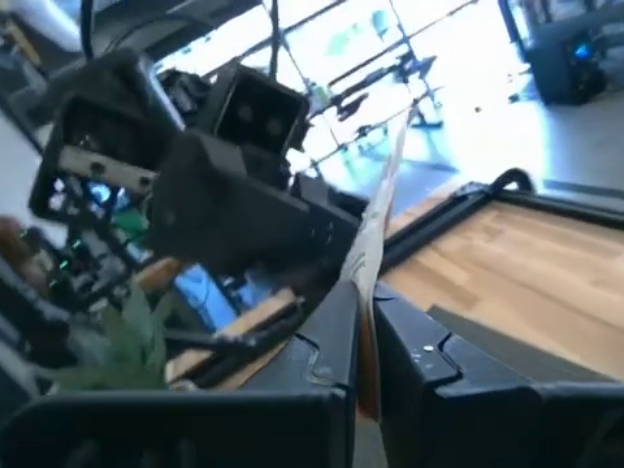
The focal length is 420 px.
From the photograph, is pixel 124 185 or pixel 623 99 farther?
pixel 623 99

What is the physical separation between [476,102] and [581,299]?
14.314 feet

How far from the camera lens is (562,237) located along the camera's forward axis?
1.859 feet

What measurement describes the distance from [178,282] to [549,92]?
3179 mm

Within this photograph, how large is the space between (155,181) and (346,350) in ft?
0.465

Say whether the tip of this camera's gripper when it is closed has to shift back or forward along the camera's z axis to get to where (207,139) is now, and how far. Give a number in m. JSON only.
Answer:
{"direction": "forward", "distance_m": 0.082}

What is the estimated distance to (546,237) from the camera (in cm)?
58.5

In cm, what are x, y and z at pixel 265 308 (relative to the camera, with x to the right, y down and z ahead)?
(-9.0, 14.7, 84.2)

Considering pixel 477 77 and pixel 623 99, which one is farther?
pixel 477 77

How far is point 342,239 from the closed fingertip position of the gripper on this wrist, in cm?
7.0

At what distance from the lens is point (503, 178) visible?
73.3 centimetres

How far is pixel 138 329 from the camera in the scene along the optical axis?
54.6cm

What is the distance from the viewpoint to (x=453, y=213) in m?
0.751

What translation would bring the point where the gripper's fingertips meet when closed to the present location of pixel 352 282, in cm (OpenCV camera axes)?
(-0.5, -0.7, -0.6)

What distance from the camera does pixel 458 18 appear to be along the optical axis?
405.8 cm

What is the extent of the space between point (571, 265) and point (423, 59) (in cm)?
414.1

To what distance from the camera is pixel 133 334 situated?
1.766 ft

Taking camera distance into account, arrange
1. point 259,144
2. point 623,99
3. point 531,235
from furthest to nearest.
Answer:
point 623,99 → point 531,235 → point 259,144

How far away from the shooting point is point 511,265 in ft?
1.875

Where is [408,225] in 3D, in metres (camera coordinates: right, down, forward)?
(0.185, -0.016, 0.804)

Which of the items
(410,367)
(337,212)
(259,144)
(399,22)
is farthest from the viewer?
(399,22)

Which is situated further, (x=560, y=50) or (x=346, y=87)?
(x=346, y=87)

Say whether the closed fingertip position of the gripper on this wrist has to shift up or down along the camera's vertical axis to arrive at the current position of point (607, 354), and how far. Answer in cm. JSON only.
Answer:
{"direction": "down", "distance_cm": 9.5}

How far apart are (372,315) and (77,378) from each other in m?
0.520

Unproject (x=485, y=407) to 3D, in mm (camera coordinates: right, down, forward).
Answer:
(20, 20, 47)

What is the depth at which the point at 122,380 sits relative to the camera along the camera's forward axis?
514mm

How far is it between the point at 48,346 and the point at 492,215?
71.0cm
